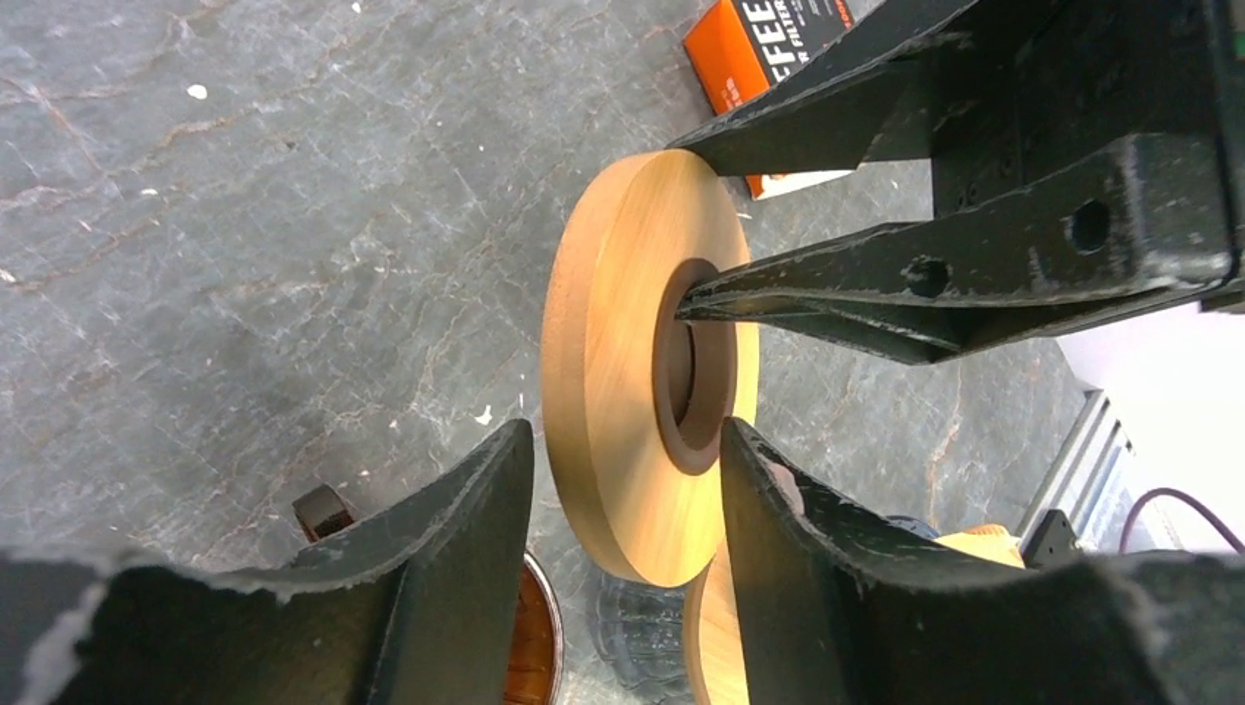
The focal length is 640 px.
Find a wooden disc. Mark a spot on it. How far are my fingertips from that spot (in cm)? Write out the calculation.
Where the fingertips would meet: pixel (624, 434), depth ≈ 14.9 cm
Wooden disc: pixel (655, 234), depth ≈ 15.5 cm
Ahead = object depth - fingertip depth = 15.5 - 14.9 = 0.6 cm
Right of the fingertips ≈ 0.8 cm
Down from the fingertips ≈ -4.8 cm
Total distance = sqrt(ahead^2 + right^2 + down^2) = sqrt(0.6^2 + 0.8^2 + (-4.8)^2) = 4.9 cm
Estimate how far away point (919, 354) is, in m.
0.17
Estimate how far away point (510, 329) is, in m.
0.35
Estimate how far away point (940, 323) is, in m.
0.15
